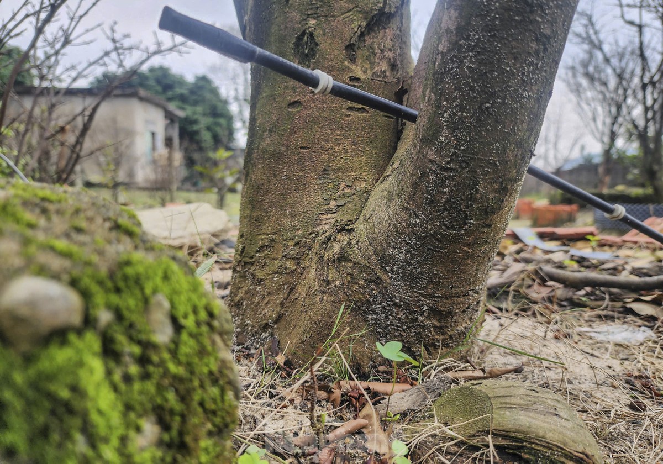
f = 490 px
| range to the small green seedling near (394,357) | 41 cm |
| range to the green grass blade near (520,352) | 51 cm |
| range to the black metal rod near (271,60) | 43 cm |
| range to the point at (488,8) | 39 cm |
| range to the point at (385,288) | 51 cm |
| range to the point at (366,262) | 52 cm |
